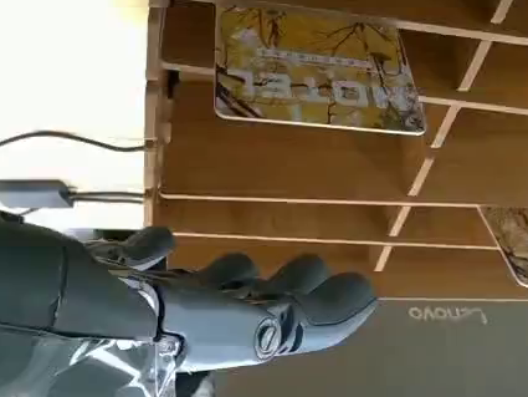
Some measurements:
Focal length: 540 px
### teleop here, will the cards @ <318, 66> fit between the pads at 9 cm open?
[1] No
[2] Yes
2

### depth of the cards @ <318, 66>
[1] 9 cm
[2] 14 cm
2

